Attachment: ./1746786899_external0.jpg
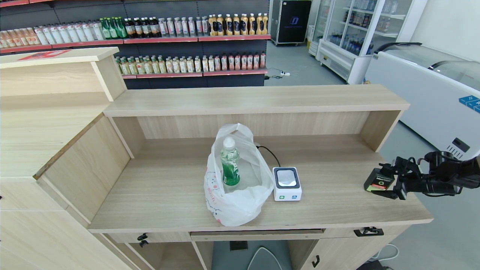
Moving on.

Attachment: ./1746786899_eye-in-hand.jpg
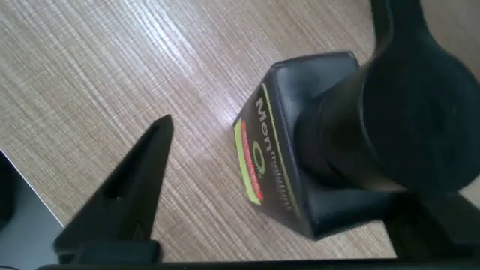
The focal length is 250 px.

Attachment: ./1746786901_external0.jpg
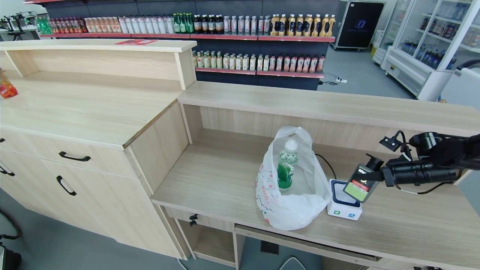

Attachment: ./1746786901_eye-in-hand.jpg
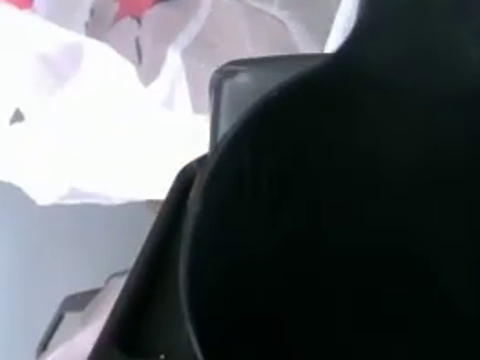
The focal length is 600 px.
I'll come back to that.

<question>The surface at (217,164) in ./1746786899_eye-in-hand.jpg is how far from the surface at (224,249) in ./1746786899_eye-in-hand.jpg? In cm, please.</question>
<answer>about 6.0 cm</answer>
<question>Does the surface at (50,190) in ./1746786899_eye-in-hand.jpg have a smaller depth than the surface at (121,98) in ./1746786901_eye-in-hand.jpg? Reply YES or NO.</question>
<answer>YES</answer>
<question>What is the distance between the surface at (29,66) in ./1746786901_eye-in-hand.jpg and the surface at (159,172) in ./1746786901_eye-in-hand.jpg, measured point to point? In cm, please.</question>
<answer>about 7.0 cm</answer>
